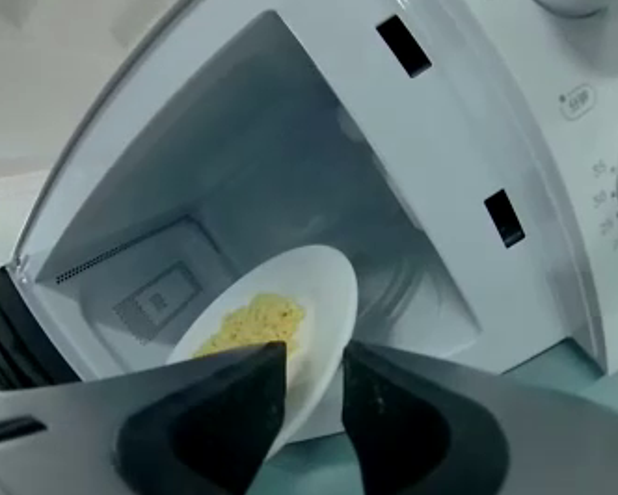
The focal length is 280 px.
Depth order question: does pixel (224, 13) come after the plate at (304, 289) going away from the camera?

No

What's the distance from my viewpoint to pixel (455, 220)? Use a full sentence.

From the viewpoint of this photo, pixel (455, 220) is 10.6 centimeters away.

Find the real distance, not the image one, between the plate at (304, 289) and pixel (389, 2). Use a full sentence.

Taking depth into account, the plate at (304, 289) and pixel (389, 2) are 13.8 centimeters apart.

